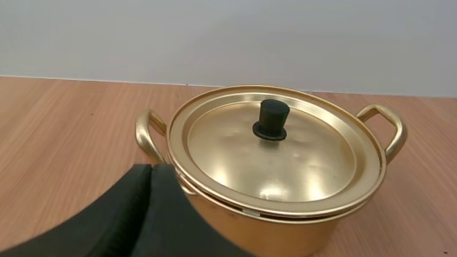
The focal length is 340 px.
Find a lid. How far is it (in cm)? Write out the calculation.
Position in the image: (300, 159)
Endpoints: (168, 131), (383, 174)
Apparent span = √((383 − 168)² + (174 − 131)²) = 219 px
True span ≈ 16.2 cm
Depth = focal length × true span ÷ apparent span = 340 × 16.2 ÷ 219 = 25.2 cm
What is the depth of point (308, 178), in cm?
23.5
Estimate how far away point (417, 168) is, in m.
0.349
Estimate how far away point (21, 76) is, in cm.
51.5
